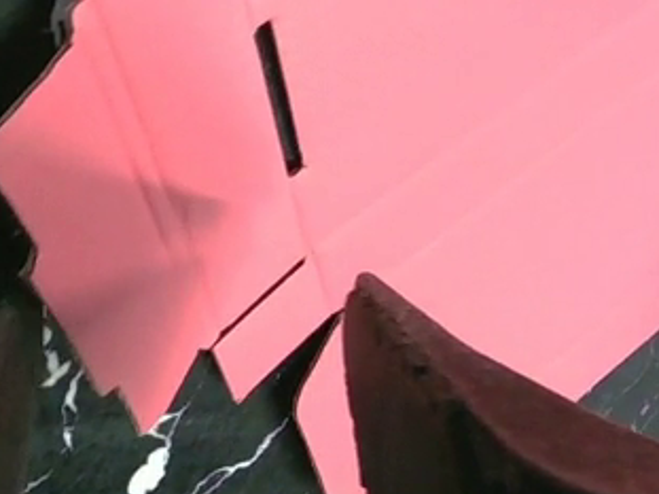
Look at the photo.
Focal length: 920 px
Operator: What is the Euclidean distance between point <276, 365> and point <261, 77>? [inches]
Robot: 2.8
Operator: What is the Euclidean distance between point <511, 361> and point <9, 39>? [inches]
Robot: 7.4
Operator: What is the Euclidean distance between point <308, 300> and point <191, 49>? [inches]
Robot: 2.9
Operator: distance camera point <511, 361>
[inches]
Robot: 10.7
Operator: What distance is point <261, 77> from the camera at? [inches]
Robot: 5.9
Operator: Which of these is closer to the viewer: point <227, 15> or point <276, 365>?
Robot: point <227, 15>
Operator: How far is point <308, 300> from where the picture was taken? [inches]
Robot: 7.7
